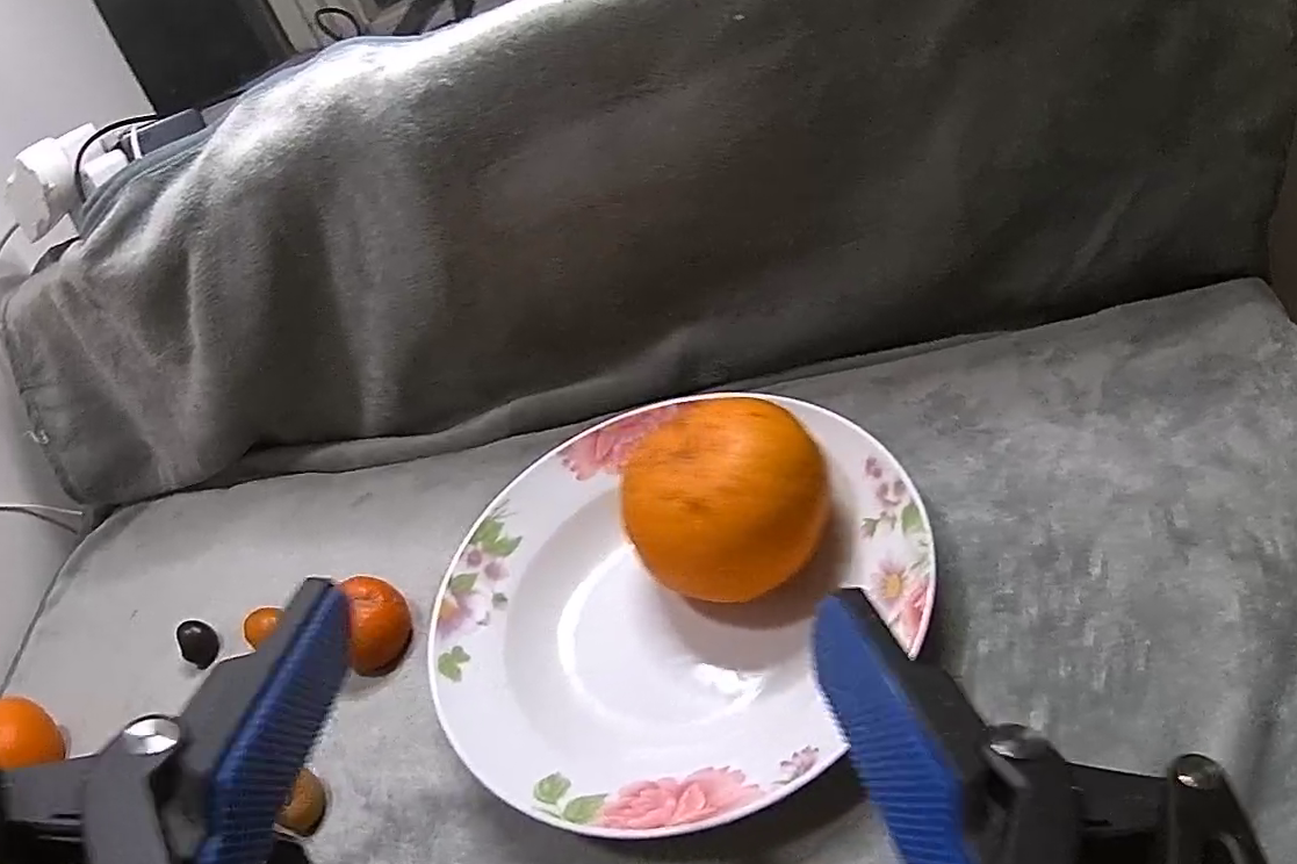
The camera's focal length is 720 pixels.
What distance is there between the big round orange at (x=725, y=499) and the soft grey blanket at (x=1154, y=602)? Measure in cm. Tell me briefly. 15.5 centimeters
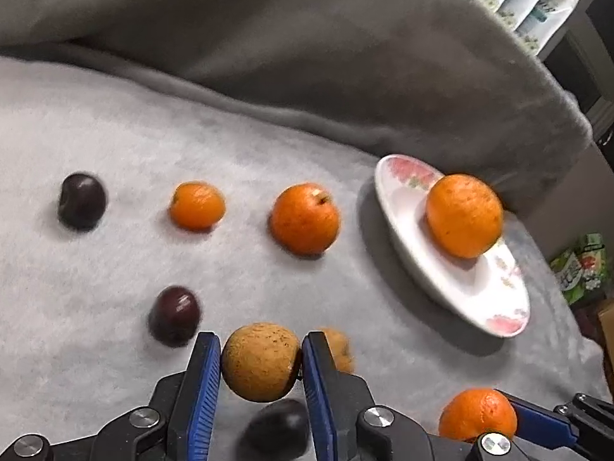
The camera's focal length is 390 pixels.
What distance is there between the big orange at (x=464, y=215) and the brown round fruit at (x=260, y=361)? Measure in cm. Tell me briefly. 23.6 centimeters
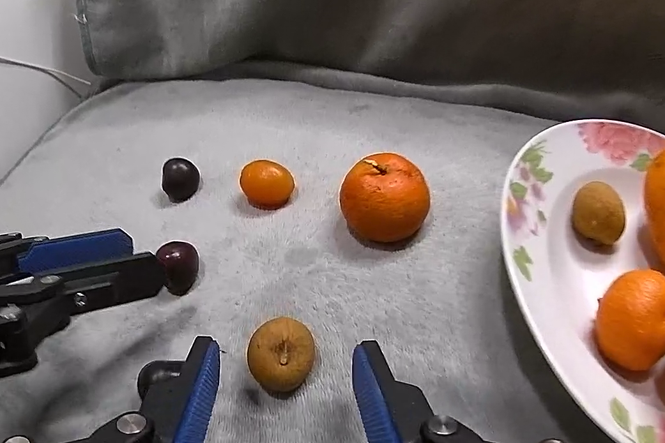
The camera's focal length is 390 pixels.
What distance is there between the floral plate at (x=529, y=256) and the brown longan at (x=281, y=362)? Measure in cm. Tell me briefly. 10.0 centimeters
